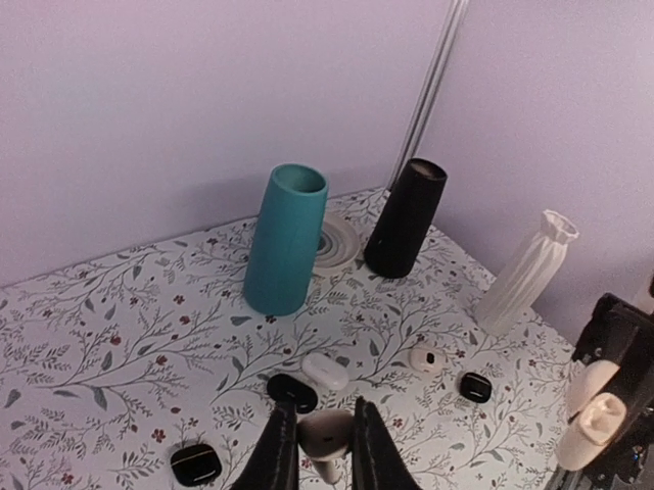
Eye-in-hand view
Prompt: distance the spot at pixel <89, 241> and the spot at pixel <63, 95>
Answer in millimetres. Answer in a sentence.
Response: The segment joining the spot at pixel <89, 241> and the spot at pixel <63, 95> has a length of 243 millimetres.

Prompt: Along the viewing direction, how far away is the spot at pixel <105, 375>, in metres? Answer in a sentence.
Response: The camera is separated from the spot at pixel <105, 375> by 0.364 metres.

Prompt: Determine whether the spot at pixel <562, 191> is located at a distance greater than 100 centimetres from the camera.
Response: No

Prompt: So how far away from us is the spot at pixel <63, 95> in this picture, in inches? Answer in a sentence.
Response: The spot at pixel <63, 95> appears at a camera distance of 13.1 inches.

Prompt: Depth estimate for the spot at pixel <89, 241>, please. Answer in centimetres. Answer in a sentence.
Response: The range from the camera to the spot at pixel <89, 241> is 48.1 centimetres.

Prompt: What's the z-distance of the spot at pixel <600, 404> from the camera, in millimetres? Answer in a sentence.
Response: The range from the camera to the spot at pixel <600, 404> is 120 millimetres.

